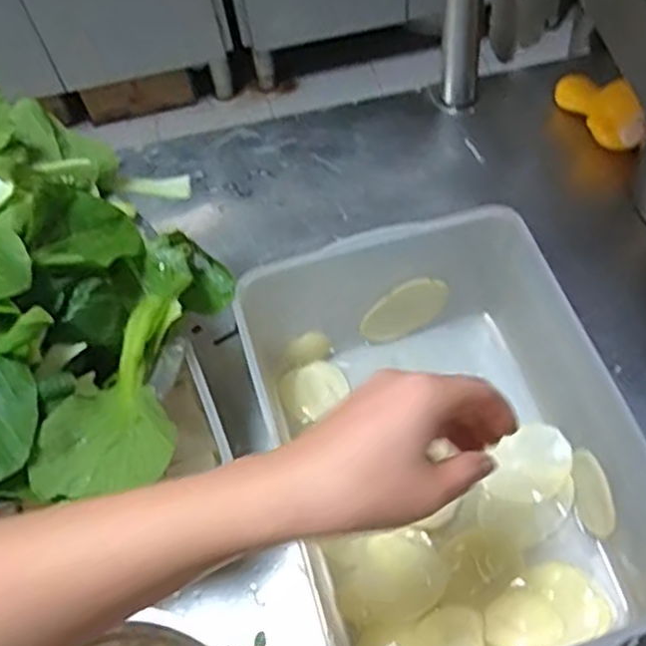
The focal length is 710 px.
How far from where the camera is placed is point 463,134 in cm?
75.2

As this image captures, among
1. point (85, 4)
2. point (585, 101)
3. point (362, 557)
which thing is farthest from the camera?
point (85, 4)

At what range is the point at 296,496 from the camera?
11.05 inches

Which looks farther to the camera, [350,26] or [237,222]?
[350,26]

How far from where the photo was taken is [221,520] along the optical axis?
0.901 feet

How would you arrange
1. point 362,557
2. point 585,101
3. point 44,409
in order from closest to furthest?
point 44,409
point 362,557
point 585,101

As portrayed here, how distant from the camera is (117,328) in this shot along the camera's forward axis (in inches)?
18.60

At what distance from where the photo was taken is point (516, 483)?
517 millimetres

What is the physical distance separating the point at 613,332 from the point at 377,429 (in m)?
0.367

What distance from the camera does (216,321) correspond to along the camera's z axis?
630 millimetres

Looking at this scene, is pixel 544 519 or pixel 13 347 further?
pixel 544 519

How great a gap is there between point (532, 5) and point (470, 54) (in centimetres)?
7.0

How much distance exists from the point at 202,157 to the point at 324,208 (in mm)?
135

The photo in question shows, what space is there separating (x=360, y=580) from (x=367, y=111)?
0.491m

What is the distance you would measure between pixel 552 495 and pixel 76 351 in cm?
34.4

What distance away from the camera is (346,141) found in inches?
29.64

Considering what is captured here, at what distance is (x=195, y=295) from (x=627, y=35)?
472 millimetres

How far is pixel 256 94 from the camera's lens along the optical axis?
197.5cm

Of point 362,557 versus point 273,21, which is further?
point 273,21

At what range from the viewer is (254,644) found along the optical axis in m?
0.475

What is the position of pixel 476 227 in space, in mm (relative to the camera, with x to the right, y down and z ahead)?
(111, -65, 521)

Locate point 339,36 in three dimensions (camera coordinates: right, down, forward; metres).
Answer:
(0.049, -0.671, 1.865)

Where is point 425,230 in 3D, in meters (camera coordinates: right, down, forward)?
(0.075, -0.063, 0.526)
